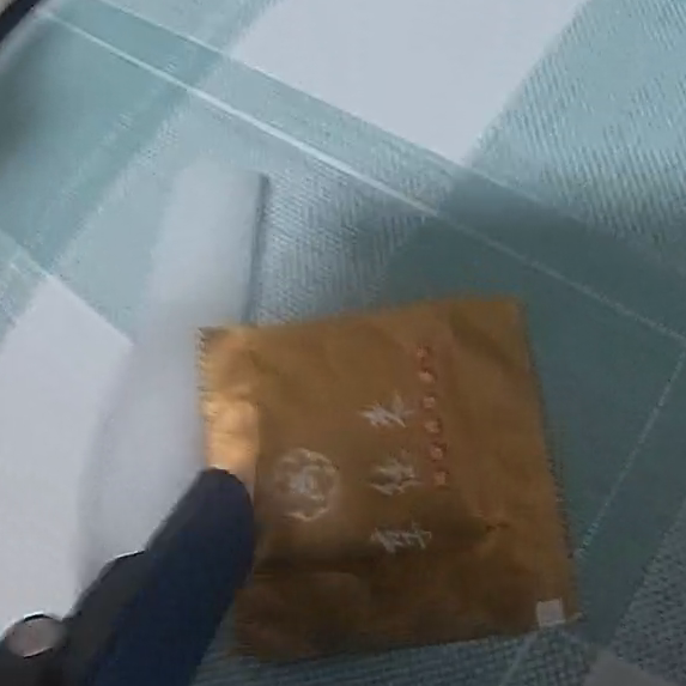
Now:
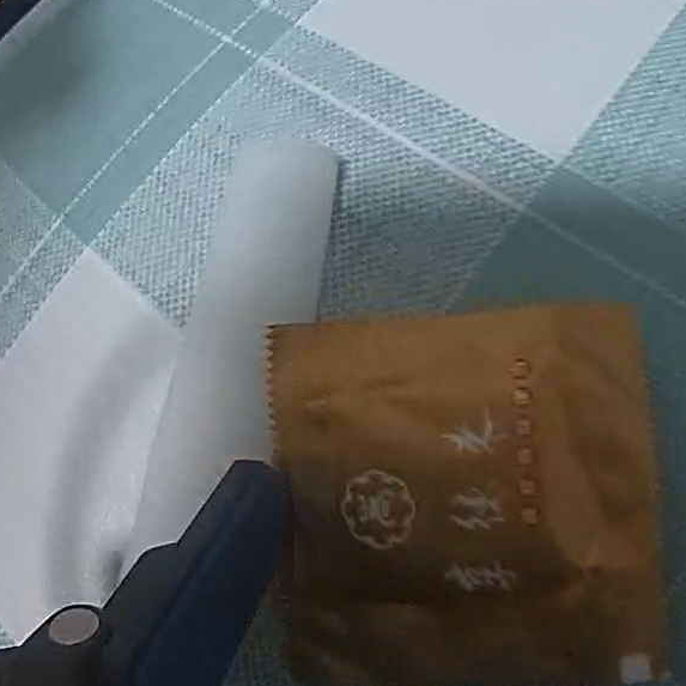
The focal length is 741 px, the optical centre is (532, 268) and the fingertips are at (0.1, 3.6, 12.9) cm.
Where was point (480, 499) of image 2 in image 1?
[396, 467]
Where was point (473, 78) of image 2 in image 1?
[383, 91]
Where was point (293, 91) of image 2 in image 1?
[224, 118]
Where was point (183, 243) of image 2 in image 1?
[131, 263]
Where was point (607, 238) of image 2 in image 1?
[509, 233]
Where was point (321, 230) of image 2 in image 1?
[249, 242]
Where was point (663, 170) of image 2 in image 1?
[560, 165]
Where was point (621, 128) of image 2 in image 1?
[520, 129]
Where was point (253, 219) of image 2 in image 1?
[189, 237]
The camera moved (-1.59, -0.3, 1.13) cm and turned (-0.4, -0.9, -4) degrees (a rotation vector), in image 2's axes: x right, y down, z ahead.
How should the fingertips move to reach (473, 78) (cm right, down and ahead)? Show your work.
Same point in image 1: (383, 91)
Lens distortion: small
With the camera's turn undone = (383, 91) rotated by (0.4, 0.9, 4) degrees = (408, 76)
Parallax in x = 408 − 473 = -65 px
Pixels from centre = 408 − 532 = -124 px
Depth = (focal length × move right − pixels from centre × move ahead) ÷ parallax = (741 × (-1.59) − (-124) × 1.13) ÷ (-65) = (-1178.19 − (-140.12)) ÷ (-65) = -1038.07 ÷ (-65) = 16.0 cm
Right of the camera = (x − centre x) × depth ÷ focal length = (473 − 532) × 16.0 ÷ 741 = -1.3 cm
Down from the camera = (y − centre y) × depth ÷ focal length = (78 − 268) × 16.0 ÷ 741 = -4.1 cm
Offset = (right, down, depth) − fingertips = (-1.3, -4.1, 16.0) − (0.1, 3.6, 12.9) = (-1.4, -7.7, 3.1) cm
Would closing now pinch that exact spot? no
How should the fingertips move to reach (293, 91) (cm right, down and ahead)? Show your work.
Same point in image 1: (224, 118)
Lens distortion: too large to triangulate
Estimated depth ≈ 15.2 cm
Right of the camera ≈ -5.2 cm
Down from the camera ≈ -3.8 cm
Offset = (right, down, depth) − fingertips = (-5.2, -3.8, 15.2) − (0.1, 3.6, 12.9) = (-5.3, -7.4, 2.3) cm
Would closing now pinch that exact spot? no
